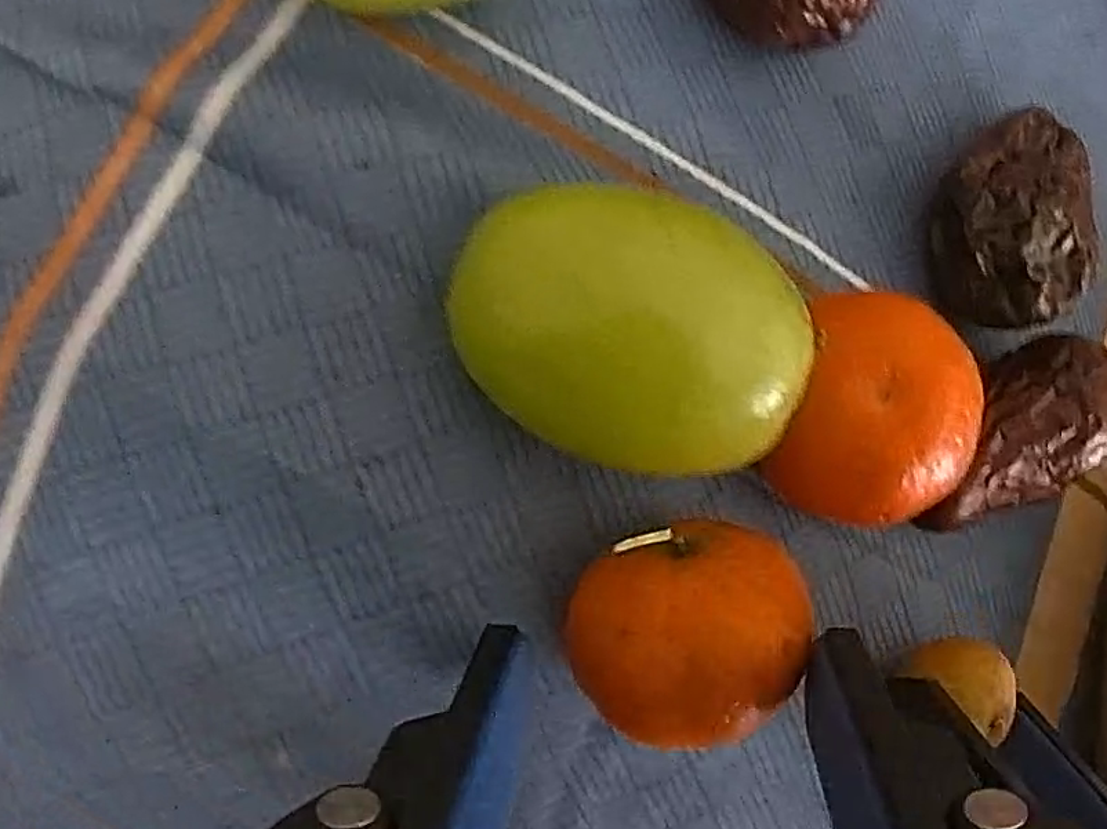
quick one: does the dark wrinkled date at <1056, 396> move right or left to get to the green fruit at <619, 322>? Answer: left
In the picture, would the tangerine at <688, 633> be moved right or left to get to the dark wrinkled date? Answer: right
Would the robot find the tangerine too wide for its fingers, which open to 2.4 cm? Yes or no? Answer: Yes.
Please say whether the green fruit at <619, 322> is too wide for gripper fingers that open to 2 cm. Yes or no? Answer: Yes.
To get to the tangerine, what vertical direction in the photo does the green fruit at <619, 322> need to move in? Answer: down
Judging by the image, which way, down or up, should the tangerine go to reach the dark wrinkled date? Answer: up
